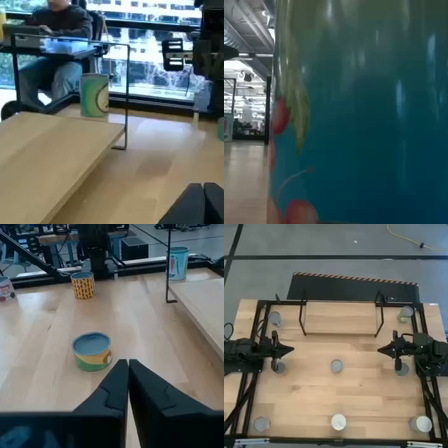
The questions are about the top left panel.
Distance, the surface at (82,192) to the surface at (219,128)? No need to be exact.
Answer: Roughly 0.32 metres.
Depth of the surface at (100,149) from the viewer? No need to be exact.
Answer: Roughly 0.47 metres.
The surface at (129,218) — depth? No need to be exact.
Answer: Roughly 0.39 metres.
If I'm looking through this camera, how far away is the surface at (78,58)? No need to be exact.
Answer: Roughly 2.19 metres.
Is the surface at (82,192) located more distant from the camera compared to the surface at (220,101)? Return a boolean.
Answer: False
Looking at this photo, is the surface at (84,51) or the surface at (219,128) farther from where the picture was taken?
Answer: The surface at (84,51).
